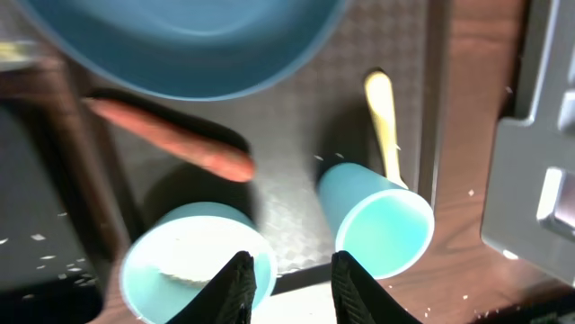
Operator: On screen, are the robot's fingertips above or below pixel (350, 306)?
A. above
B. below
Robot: A
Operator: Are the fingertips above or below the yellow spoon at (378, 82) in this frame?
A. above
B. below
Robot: B
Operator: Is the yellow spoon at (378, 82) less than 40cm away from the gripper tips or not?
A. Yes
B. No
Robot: A
